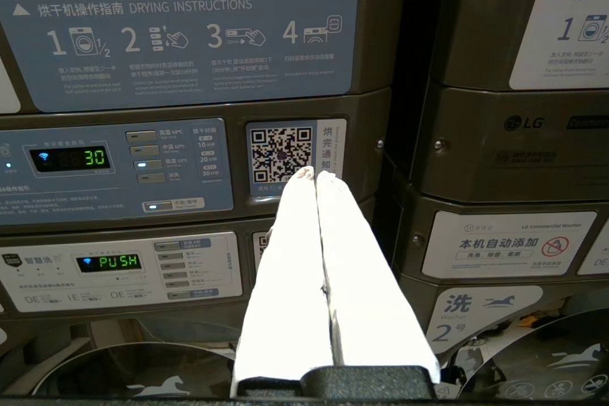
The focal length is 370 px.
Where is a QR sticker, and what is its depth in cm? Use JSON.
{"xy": [282, 147], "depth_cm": 37.9}
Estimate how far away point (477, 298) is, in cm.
52.2
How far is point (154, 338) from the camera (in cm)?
53.8
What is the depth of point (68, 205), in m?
0.387
